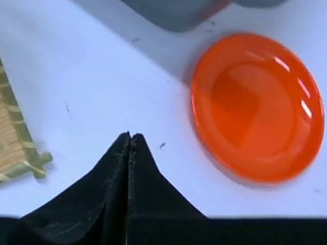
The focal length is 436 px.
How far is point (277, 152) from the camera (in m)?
0.43
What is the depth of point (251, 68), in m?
0.45
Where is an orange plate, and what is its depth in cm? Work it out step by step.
Location: (256, 107)
Opposite edges: (202, 55), (311, 163)
Apparent size = sqrt((311 - 202)**2 + (163 - 55)**2) = 153 px
Actual size ~ 15.3 cm
Distance = focal length * actual size / apparent size = 436 * 15.3 / 153 = 43.6 cm
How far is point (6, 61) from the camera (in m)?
0.36
